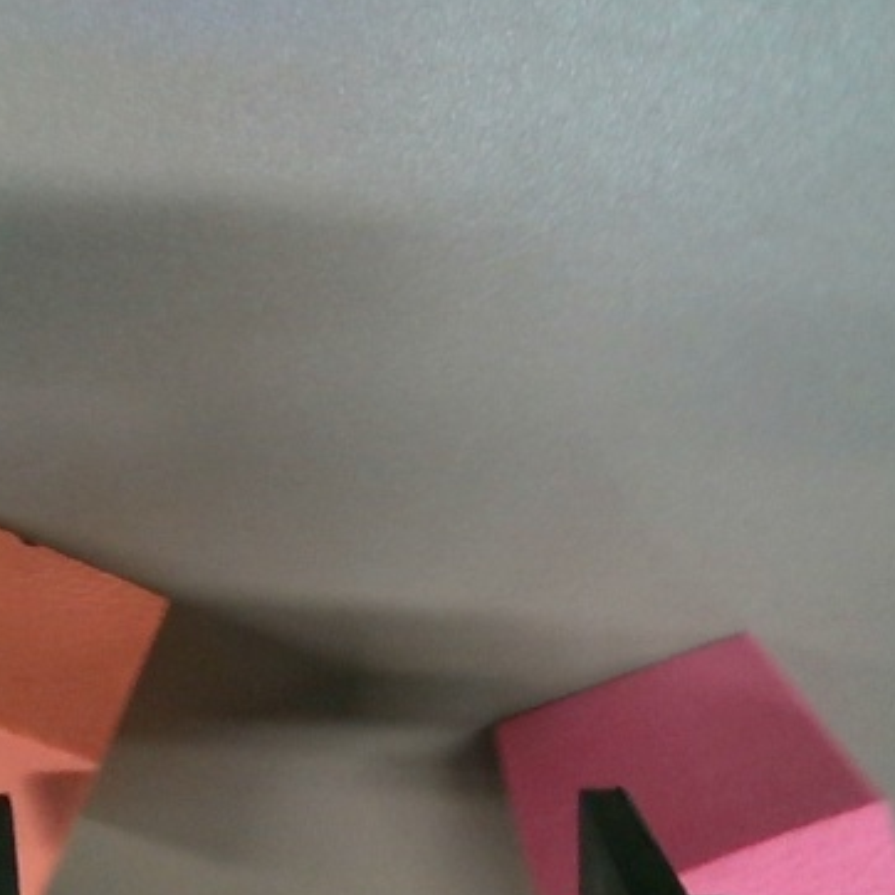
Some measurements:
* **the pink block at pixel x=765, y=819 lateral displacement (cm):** right 7.9
